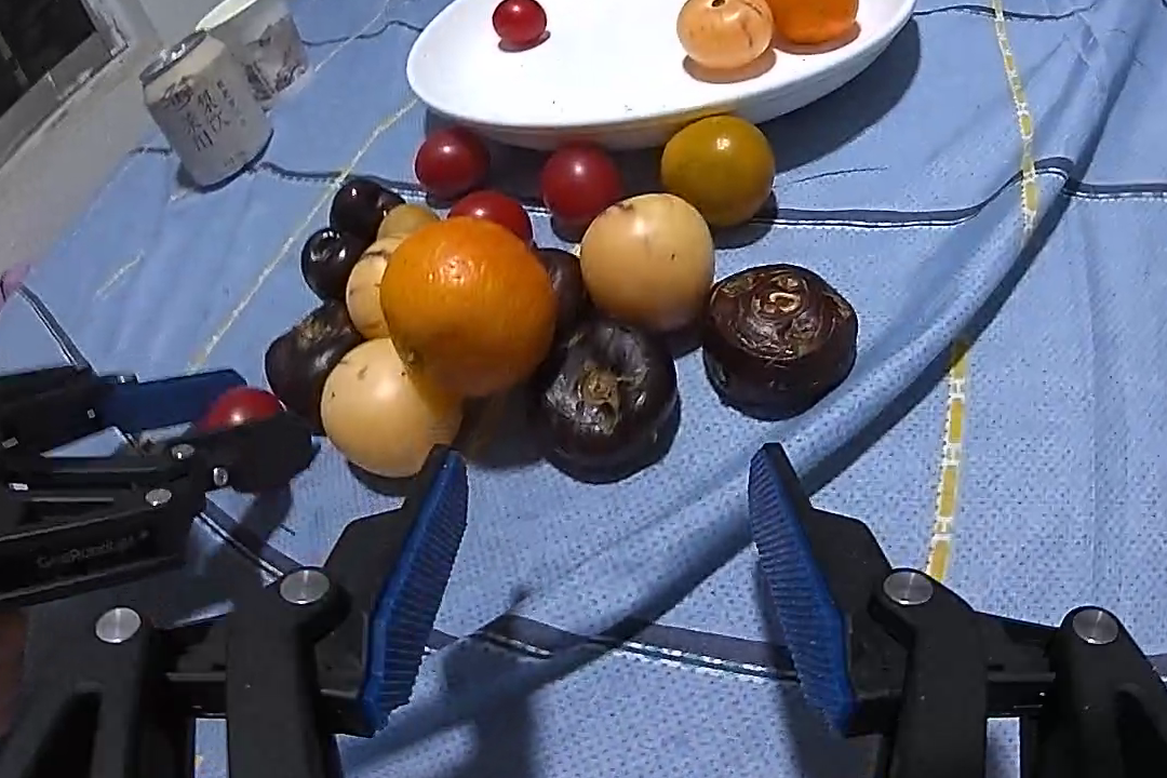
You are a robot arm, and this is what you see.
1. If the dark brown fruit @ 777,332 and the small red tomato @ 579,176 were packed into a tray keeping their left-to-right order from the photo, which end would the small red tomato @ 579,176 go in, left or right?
left
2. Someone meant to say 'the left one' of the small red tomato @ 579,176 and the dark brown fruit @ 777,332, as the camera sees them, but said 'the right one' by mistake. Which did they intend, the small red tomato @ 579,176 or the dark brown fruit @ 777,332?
the small red tomato
